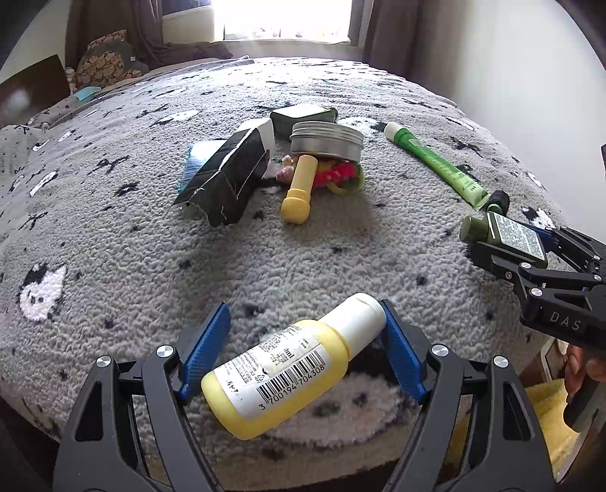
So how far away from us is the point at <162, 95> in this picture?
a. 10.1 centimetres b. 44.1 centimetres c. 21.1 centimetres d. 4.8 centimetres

b

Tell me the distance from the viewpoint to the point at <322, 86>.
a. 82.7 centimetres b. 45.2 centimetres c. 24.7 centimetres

b

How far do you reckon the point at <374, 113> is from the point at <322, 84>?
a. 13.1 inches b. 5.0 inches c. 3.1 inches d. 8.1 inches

d

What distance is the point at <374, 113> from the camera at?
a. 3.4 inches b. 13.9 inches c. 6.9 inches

b

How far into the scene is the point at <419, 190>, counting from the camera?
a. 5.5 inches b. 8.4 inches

b

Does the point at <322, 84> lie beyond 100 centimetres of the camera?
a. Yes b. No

b

